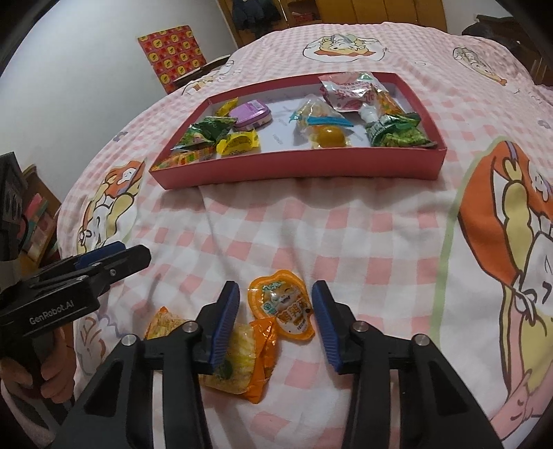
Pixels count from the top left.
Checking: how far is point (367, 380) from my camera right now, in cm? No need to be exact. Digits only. 5
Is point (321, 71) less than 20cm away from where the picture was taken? nope
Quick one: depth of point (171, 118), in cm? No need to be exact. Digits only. 40
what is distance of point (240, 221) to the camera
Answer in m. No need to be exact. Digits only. 0.17
